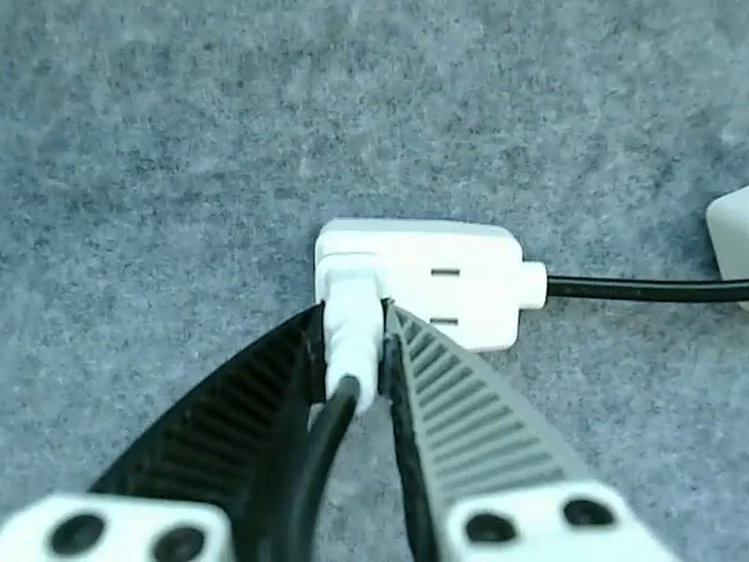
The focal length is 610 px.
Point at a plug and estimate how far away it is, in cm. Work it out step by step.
Location: (460, 276)
Opposite edges: (315, 269), (546, 295)
Size in pixels = sqrt((546 - 315)**2 + (295 - 269)**2) = 232 px
True size ~ 5.6 cm
Distance from the camera = focal length * true size / size in pixels = 610 * 5.6 / 232 = 14.7 cm
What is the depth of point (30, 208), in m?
0.163
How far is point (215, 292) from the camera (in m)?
0.166
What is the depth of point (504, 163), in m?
0.157
